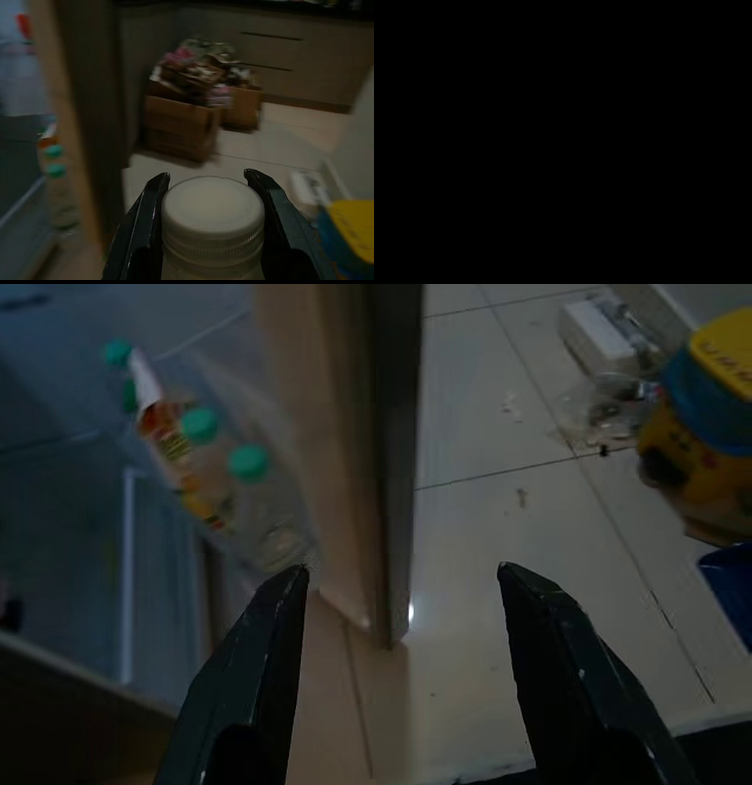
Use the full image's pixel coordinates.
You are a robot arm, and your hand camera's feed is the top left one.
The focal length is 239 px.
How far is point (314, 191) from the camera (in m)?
1.12
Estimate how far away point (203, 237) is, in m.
0.07
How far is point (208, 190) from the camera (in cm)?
8.6
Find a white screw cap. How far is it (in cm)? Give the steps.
Pixel: (211, 216)
Opposite edges: (162, 223), (263, 223)
Size in the image = 263 - 162 = 101 px
Actual size: about 3.1 cm
Depth = focal length * actual size / size in the image = 239 * 3.1 / 101 = 7.3 cm
